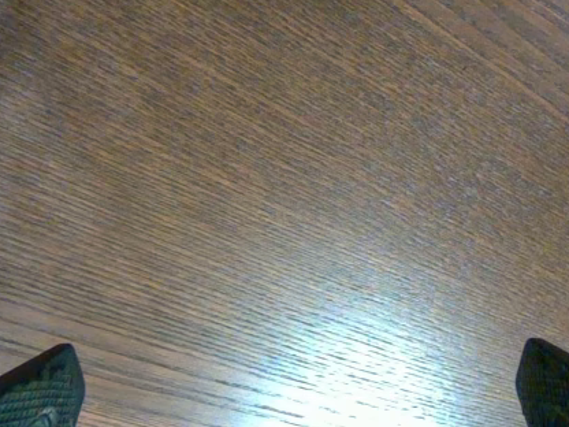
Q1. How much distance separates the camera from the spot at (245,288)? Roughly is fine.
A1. Looks like 16 cm.

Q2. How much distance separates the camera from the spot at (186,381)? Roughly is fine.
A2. Looks like 17 cm.

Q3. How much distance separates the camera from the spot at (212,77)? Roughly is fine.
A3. Looks like 14 cm.

